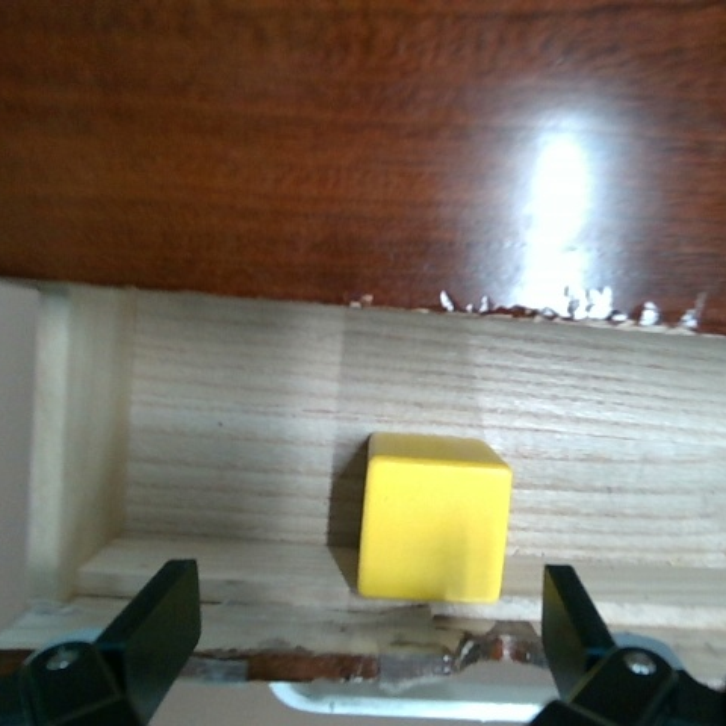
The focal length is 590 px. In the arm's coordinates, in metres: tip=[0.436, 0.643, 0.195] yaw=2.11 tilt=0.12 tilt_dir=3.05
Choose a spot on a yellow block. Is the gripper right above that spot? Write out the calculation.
Yellow block: pixel (436, 519)
Where the gripper would land: (375, 538)
Offset right in the picture ≈ 0.021 m
Offset up in the picture ≈ 0.006 m
Picture right, in the arm's axes = (cos(yaw), sin(yaw)) = (cos(2.11), sin(2.11)) = (-0.513, 0.858)
Picture up, in the arm's axes = (-sin(yaw), cos(yaw)) = (-0.858, -0.513)
Move = offset right * picture right + offset up * picture up = 0.021 * (-0.513, 0.858) + 0.006 * (-0.858, -0.513) = (-0.016, 0.015) m
Target = tip + move = (0.436, 0.643) + (-0.016, 0.015) = (0.420, 0.658) m
Distance to move = sqrt((-0.016)^2 + 0.015^2) = 0.022 m
Lined up (within 0.02 m)? 0.022 >= 0.02, so no
